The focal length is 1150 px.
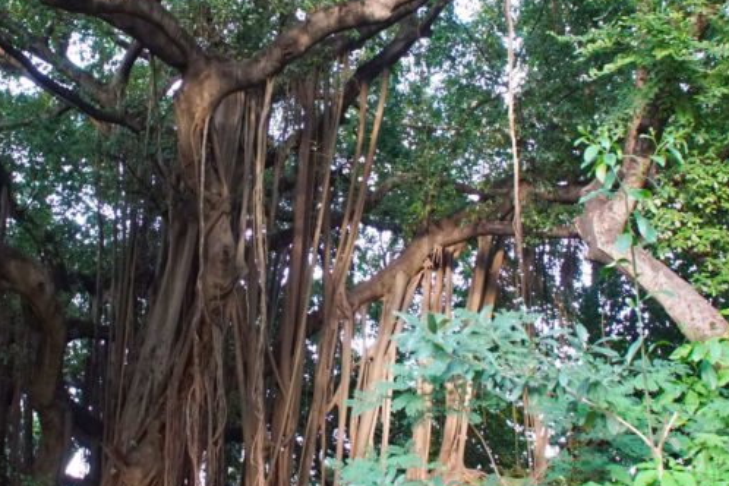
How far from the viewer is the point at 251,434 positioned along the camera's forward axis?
540 cm

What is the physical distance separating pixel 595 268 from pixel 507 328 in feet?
13.2

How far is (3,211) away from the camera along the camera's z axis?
6.18 meters

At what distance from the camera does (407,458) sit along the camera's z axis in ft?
9.66

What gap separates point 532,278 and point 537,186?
0.66 meters

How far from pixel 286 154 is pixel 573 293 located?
2.01 meters

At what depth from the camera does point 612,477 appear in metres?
3.10

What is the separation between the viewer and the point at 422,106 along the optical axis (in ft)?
22.1

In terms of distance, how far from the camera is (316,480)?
610 cm

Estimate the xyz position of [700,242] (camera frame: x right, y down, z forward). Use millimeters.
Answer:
(1219, -7, 4320)

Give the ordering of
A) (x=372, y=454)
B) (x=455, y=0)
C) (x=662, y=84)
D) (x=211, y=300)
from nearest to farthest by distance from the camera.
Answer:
(x=372, y=454) → (x=662, y=84) → (x=211, y=300) → (x=455, y=0)

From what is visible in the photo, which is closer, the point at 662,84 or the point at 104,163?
the point at 662,84

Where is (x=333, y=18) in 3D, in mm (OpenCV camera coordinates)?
(-145, -1035, 5258)

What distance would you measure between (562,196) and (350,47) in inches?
50.6

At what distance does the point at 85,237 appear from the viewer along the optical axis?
6861 millimetres

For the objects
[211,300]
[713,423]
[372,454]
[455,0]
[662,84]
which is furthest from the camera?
[455,0]

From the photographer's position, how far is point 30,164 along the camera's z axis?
6806 millimetres

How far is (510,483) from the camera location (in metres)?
3.05

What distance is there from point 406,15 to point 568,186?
118 centimetres

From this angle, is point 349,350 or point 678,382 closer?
point 678,382

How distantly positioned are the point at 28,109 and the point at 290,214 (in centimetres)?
192

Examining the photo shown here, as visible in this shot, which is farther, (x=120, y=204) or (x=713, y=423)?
(x=120, y=204)

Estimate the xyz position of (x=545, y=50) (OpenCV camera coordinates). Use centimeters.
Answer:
(94, -101, 609)
